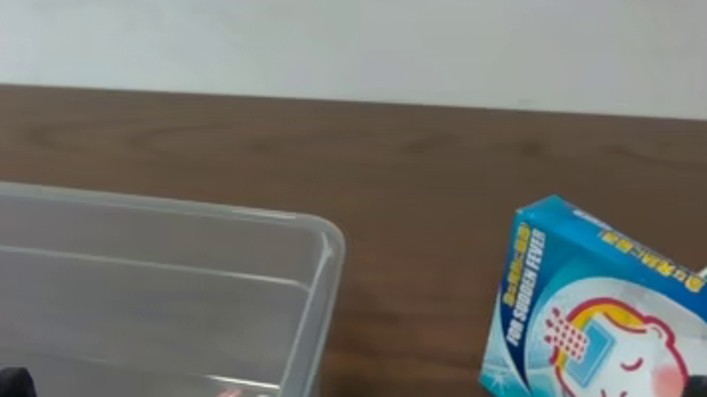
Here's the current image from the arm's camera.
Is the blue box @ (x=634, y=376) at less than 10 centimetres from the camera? no
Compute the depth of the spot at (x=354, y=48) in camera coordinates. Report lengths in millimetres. 600 millimetres
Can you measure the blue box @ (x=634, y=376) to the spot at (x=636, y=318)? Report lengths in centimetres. 2.4 centimetres
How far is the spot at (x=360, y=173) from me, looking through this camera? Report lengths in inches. 20.0 inches
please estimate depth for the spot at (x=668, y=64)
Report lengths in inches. 22.5 inches
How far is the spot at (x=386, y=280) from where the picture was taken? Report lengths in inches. 15.5 inches
